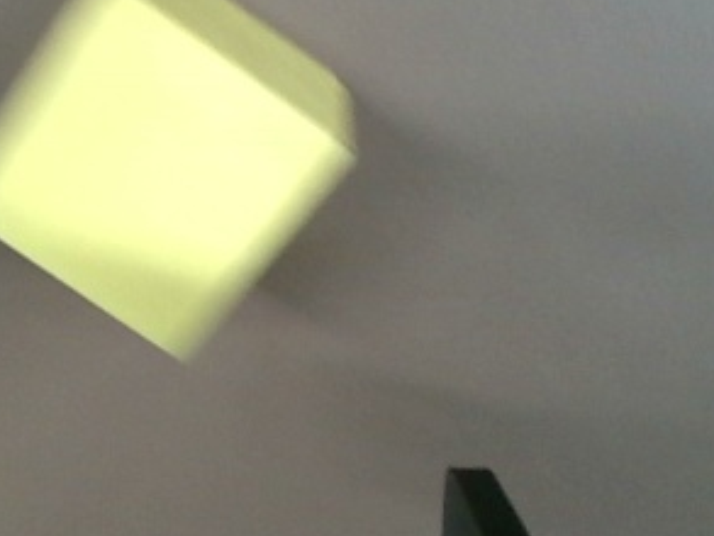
Q1. Distance of pixel (71, 376) from the lens? [inches] Leave out the unit.
A1. 11.0

Q2. How far is pixel (210, 403) from where the picture was taken? [inches] Leave out the unit.
A2. 11.2

Q3. Between pixel (71, 376) and pixel (222, 193), what's the distance? [inches] Leave out the unit.
A3. 4.4

